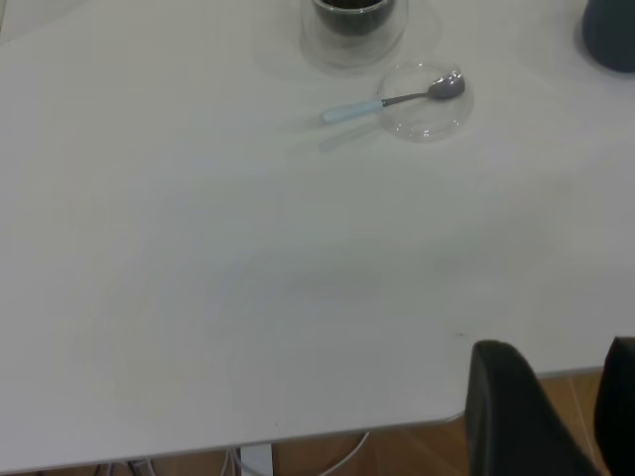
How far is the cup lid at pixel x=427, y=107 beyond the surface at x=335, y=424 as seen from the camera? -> 115 mm
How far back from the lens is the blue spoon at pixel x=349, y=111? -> 562 mm
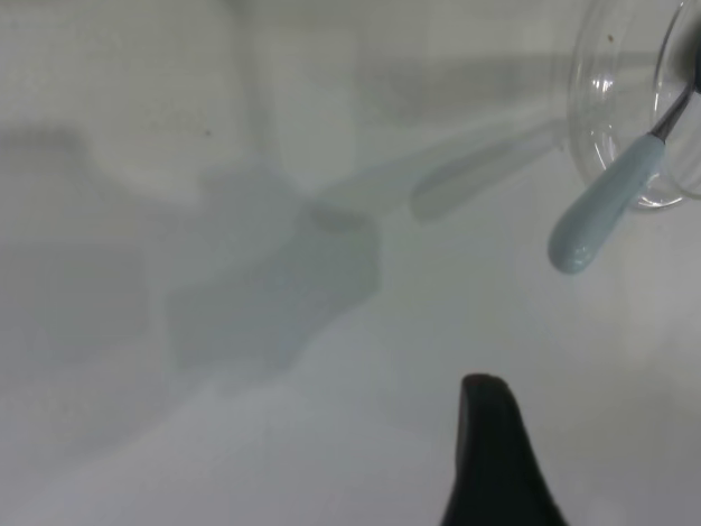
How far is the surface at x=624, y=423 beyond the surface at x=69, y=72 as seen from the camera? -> 147 mm
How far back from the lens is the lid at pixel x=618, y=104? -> 235 mm
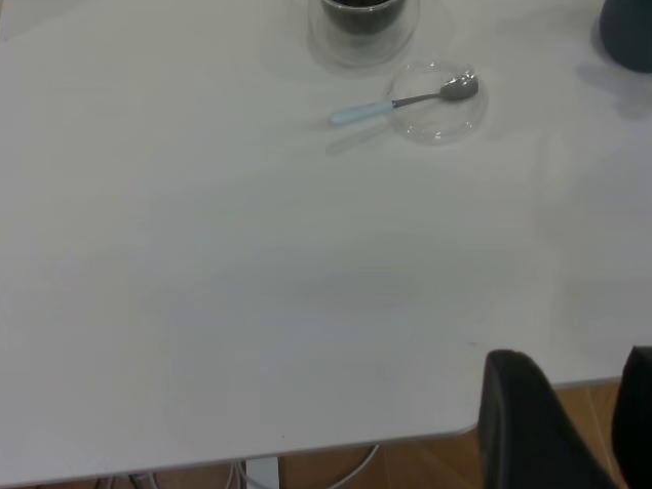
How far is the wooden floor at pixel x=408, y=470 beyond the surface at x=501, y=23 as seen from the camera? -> 648 mm
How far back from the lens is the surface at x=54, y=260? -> 526 mm
